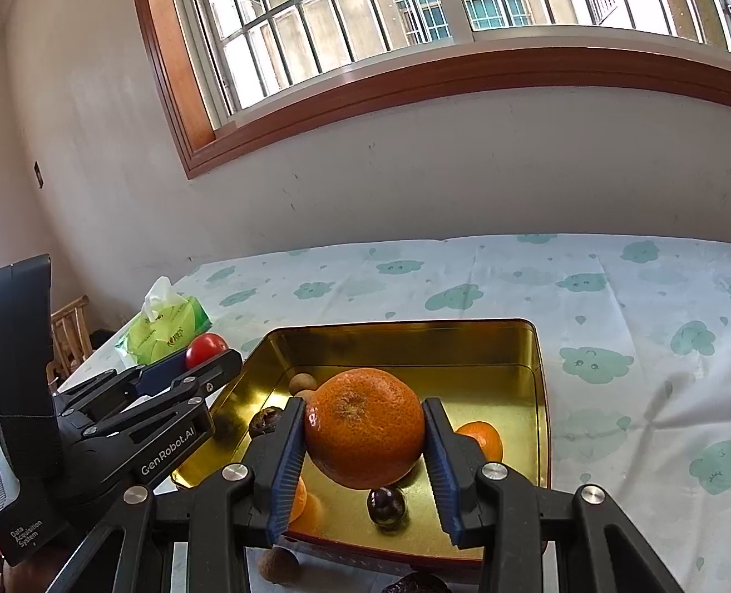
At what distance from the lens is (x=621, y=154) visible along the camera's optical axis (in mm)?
409

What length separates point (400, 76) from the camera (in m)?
0.503

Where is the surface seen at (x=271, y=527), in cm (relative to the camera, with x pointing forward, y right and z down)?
(5.9, -2.0, 4.9)

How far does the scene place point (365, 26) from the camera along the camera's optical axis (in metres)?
0.652

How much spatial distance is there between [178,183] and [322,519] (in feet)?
3.317

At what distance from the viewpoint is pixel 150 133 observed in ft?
2.723

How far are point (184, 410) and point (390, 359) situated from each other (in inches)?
7.78

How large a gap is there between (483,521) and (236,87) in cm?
112.9

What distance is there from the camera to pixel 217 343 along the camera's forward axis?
0.669 ft

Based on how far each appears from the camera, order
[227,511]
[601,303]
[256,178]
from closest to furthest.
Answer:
[227,511], [601,303], [256,178]

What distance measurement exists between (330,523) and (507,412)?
148mm

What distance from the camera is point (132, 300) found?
1515 mm

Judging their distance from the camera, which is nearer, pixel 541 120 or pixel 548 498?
pixel 548 498

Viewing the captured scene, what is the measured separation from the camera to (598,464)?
16.2 centimetres

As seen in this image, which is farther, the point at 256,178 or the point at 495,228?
the point at 256,178

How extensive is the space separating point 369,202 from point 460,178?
0.636 ft

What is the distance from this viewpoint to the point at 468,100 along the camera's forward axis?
0.488 meters

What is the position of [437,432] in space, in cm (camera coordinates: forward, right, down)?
(9.1, 2.1, 3.9)

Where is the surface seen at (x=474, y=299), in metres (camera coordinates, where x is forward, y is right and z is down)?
(0.363, 0.120, 0.003)

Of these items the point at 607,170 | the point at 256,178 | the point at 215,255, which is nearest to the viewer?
the point at 607,170

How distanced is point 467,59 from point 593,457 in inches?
22.04

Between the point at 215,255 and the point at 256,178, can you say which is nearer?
the point at 256,178

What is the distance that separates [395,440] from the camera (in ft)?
0.299
